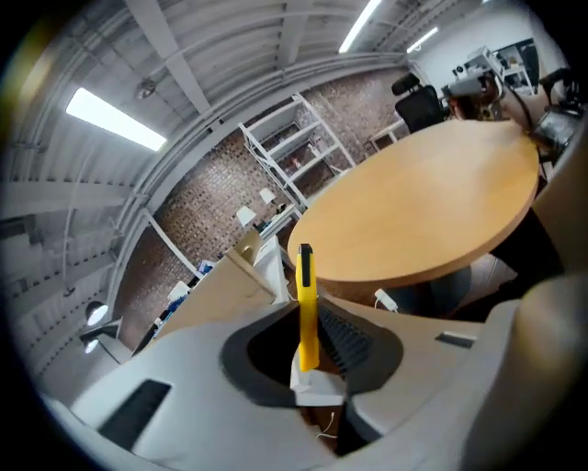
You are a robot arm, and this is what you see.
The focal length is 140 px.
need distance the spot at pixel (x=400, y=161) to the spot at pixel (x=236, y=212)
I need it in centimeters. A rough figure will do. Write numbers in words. Two hundred twenty-three centimetres
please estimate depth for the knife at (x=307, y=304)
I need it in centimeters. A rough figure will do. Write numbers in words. Ten centimetres
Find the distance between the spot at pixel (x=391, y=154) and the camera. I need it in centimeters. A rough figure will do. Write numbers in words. Sixty centimetres
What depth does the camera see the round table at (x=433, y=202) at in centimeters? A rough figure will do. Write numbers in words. Twenty centimetres
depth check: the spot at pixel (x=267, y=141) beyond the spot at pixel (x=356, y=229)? Yes
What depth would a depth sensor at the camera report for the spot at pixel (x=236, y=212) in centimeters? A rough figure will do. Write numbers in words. Two hundred eleven centimetres
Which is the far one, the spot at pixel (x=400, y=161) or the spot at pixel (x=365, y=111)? The spot at pixel (x=365, y=111)
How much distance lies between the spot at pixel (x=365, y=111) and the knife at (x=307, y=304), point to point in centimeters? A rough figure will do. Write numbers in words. Three hundred seventy-seven centimetres
